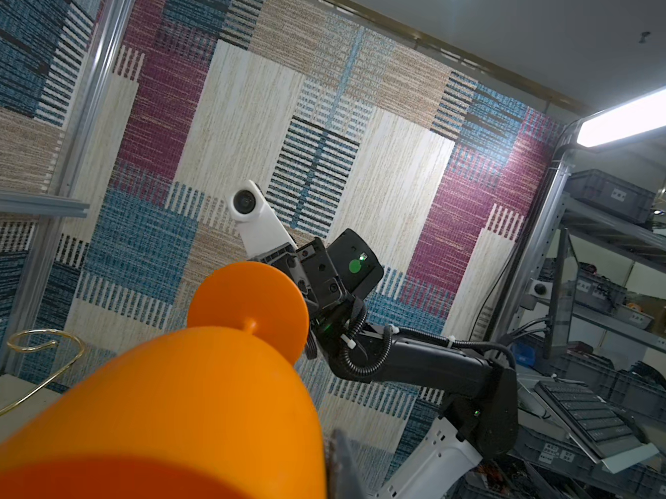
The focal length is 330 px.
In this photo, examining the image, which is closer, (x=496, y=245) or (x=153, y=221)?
(x=153, y=221)

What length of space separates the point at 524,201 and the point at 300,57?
0.595 metres

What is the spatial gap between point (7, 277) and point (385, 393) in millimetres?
853

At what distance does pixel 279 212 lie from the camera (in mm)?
752

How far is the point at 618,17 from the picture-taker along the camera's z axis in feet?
6.097

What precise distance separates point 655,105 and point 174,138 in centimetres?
89.8

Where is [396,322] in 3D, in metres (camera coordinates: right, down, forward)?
(0.146, 0.163, 0.791)

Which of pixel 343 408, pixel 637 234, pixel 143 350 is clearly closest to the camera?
pixel 143 350

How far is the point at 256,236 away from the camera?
1.079 feet

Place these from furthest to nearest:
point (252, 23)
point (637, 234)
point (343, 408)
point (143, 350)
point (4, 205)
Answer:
point (637, 234)
point (343, 408)
point (252, 23)
point (4, 205)
point (143, 350)

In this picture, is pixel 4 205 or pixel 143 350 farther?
pixel 4 205

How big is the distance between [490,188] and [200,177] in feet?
2.176

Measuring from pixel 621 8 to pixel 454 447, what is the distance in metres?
2.362

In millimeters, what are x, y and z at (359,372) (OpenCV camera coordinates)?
(28, 133, 383)

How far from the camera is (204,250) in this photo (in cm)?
74.9

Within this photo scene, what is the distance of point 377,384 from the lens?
2.609ft

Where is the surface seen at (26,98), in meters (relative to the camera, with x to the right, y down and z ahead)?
(-0.546, -0.252, 0.581)

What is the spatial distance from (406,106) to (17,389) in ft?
3.271

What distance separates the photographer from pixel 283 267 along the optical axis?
0.299 metres

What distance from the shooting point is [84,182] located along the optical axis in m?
0.725

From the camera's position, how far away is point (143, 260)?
0.744 meters

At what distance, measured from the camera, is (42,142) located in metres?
0.644
